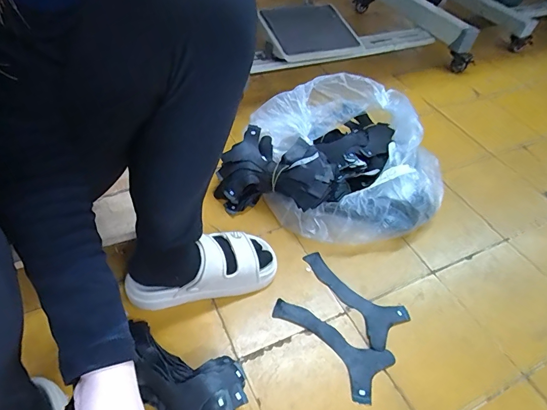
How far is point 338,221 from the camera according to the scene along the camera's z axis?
0.73 m

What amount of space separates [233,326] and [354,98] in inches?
21.52

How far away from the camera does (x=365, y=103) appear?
0.85 m

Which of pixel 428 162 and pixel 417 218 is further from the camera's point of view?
pixel 428 162

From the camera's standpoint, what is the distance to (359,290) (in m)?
0.67

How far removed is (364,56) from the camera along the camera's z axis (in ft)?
3.53

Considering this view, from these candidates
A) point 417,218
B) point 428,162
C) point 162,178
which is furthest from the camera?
point 428,162

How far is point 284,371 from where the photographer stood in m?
0.56

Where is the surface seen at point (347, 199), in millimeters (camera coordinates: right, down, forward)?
(134, -10, 700)

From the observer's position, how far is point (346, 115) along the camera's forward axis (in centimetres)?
86.8

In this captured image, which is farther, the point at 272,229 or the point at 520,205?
the point at 520,205

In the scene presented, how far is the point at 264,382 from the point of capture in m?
0.55

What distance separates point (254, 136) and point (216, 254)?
27.8 cm

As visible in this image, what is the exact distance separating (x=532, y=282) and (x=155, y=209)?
2.202 ft

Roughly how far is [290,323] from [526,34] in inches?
39.99

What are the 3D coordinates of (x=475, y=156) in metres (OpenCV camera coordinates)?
(0.480, -0.115, 0.937)

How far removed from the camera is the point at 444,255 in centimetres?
72.5

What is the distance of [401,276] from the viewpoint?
0.69 m

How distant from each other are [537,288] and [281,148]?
20.73 inches

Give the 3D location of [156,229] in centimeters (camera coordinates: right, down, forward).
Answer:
(-14.9, 3.0, 46.6)

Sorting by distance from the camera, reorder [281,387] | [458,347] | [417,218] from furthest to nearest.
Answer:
[417,218]
[458,347]
[281,387]

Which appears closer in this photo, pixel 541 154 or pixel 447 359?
pixel 447 359

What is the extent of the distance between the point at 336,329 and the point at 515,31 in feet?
3.42
